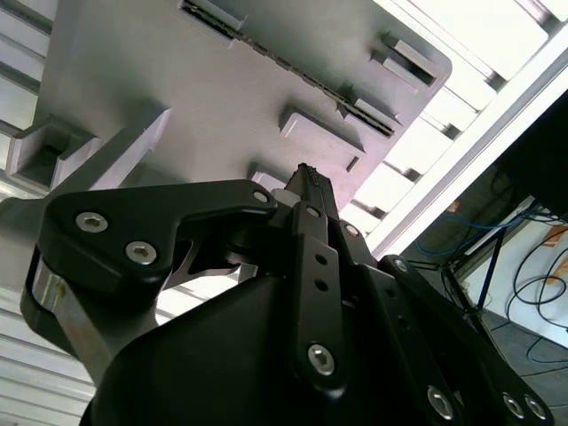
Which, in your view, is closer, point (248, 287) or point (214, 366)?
point (214, 366)

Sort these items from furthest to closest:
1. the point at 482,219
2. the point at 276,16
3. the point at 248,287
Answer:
1. the point at 482,219
2. the point at 276,16
3. the point at 248,287

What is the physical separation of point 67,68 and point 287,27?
137 millimetres

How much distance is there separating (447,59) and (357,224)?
133mm

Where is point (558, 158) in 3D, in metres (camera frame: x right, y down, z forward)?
(0.716, -0.134, 0.902)

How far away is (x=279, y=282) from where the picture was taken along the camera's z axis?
91mm

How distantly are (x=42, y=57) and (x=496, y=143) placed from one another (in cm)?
30.7

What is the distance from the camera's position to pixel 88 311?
0.070 m

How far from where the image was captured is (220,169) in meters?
0.250

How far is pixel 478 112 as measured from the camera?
237 millimetres

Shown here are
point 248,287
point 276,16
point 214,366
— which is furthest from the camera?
point 276,16

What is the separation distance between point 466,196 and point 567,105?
1.303 feet

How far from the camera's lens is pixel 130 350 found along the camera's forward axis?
59 mm

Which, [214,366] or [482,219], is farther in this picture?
[482,219]

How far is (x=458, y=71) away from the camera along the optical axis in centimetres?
22.1

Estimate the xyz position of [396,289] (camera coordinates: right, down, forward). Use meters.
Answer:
(0.032, 0.023, 0.099)

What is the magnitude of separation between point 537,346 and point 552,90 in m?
1.984

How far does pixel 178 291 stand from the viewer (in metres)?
0.326

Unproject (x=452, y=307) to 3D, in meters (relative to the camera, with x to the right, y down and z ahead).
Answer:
(0.054, 0.031, 0.111)

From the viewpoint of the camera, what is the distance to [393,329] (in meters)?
0.082

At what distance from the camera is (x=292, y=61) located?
0.212m

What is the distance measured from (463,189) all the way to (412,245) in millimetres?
1168

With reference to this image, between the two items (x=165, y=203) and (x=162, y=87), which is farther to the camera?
(x=162, y=87)
